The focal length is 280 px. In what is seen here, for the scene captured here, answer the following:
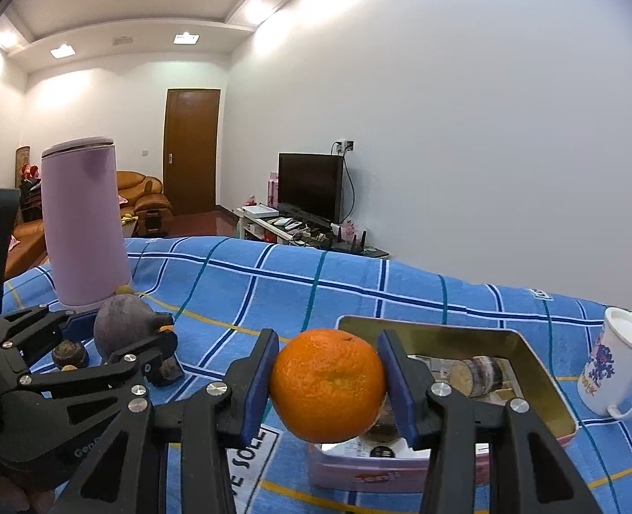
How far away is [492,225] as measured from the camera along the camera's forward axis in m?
1.061

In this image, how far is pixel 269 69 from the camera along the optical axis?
2.531 metres

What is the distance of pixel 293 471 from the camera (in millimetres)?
144

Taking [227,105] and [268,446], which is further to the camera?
[227,105]

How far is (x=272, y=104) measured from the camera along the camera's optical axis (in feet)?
8.383

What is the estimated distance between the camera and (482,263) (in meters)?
1.131

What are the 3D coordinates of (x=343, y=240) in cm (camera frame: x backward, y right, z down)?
(-160.9, 16.1, -10.0)

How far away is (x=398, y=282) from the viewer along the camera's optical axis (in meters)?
0.316

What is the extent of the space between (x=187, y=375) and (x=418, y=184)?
142.7 centimetres

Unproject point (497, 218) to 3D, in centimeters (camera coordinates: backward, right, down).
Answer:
(-103.6, 81.7, -18.2)

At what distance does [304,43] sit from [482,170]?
201.9cm

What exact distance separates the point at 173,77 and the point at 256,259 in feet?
15.149

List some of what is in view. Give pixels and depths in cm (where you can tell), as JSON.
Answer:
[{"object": "white printed mug", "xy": [615, 375]}, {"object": "tin box", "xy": [546, 387], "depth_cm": 15.5}, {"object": "large orange", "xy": [329, 385], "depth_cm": 8.6}]

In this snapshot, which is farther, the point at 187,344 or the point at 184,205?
the point at 184,205

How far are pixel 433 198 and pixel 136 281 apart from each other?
134.2 cm

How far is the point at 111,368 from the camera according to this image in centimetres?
9.6

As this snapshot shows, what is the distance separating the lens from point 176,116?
3.517 meters

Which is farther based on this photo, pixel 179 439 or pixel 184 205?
pixel 184 205
